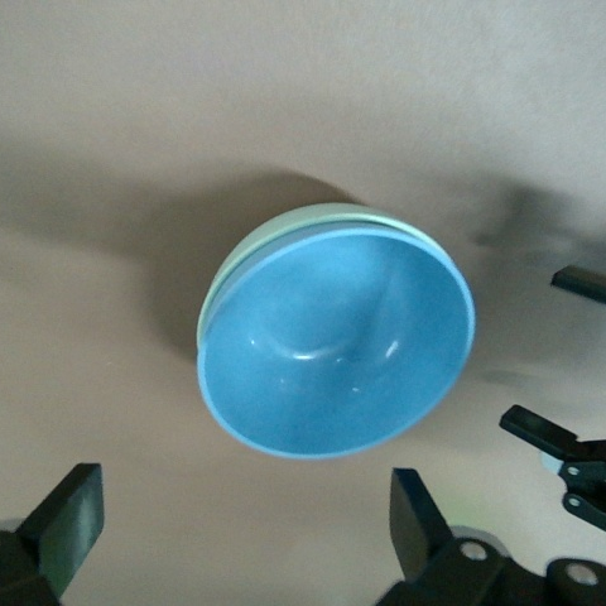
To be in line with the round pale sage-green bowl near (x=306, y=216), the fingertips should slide 2.3 cm to the right.
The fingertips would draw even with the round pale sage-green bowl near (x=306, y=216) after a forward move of 6.8 cm.
